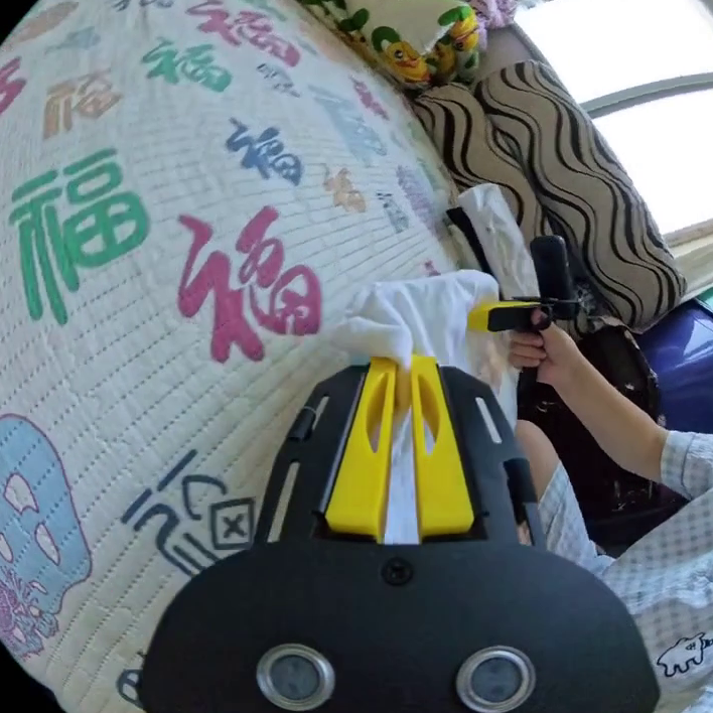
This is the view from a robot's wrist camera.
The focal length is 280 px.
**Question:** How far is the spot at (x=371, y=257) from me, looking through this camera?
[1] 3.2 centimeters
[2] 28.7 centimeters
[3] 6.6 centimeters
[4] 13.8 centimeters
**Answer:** [2] 28.7 centimeters

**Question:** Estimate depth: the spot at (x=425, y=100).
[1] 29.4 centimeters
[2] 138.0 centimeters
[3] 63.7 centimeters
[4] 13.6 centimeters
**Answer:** [3] 63.7 centimeters

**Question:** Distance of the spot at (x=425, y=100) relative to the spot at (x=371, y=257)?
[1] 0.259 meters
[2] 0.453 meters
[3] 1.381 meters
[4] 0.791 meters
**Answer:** [4] 0.791 meters

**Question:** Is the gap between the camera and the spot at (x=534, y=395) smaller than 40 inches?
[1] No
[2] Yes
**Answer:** [2] Yes

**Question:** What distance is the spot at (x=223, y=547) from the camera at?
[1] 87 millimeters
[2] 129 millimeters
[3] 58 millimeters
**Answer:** [2] 129 millimeters

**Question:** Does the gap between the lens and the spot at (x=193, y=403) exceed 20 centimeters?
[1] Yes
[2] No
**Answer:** [2] No

